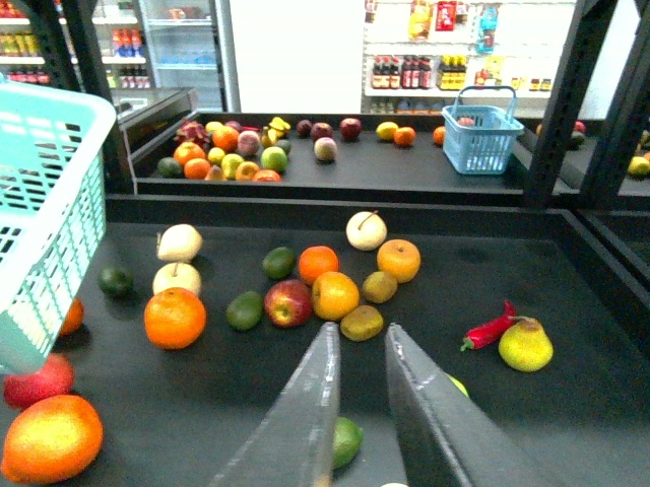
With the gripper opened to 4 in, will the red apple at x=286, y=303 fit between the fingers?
Yes.
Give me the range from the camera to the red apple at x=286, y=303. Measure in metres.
0.661
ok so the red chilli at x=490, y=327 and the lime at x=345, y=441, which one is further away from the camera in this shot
red chilli
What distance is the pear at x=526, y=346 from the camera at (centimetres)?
58.8
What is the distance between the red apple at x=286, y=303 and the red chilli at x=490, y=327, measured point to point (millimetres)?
335
